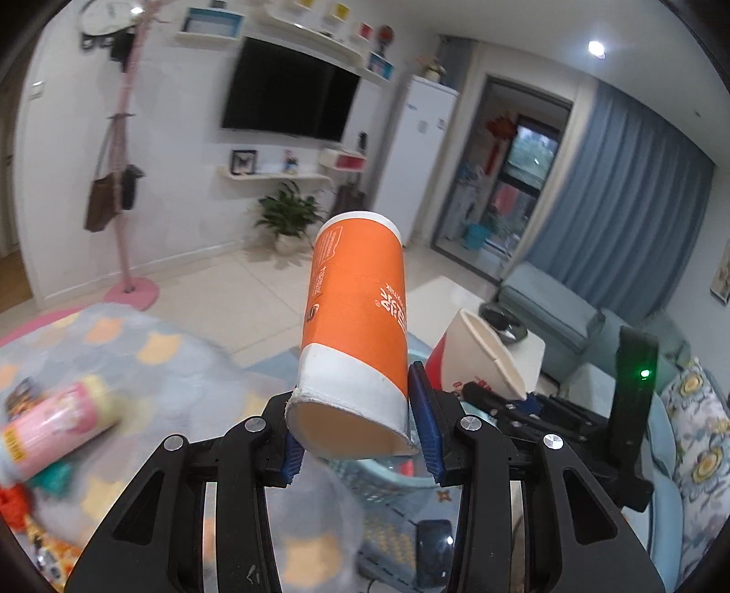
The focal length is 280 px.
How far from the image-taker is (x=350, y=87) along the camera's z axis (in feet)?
5.817

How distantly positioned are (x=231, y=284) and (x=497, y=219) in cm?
389.3

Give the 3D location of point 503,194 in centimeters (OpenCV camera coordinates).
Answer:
(214.0, -166.9, 375.7)

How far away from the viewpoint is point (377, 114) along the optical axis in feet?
7.435

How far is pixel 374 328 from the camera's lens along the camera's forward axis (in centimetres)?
9.1

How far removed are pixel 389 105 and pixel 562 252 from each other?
7.295ft

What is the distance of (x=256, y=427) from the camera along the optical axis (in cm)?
7.4

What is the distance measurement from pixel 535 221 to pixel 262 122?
2472mm

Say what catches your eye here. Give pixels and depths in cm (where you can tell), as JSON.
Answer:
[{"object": "basket", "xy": [378, 478], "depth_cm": 29.9}, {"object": "sofa", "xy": [547, 310], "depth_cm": 145.8}, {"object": "pink tube", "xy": [54, 433]}]

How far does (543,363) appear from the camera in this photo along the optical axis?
155.6 centimetres

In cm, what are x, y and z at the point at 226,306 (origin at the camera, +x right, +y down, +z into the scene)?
(-76.9, 2.3, 142.6)

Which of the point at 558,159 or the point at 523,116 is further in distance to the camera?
the point at 523,116

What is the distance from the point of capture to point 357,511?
0.236 metres

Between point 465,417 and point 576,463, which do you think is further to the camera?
point 465,417

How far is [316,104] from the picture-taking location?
1.677 metres

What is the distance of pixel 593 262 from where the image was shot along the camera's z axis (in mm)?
2000

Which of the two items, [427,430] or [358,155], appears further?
[358,155]

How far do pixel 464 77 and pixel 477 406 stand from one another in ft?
10.941
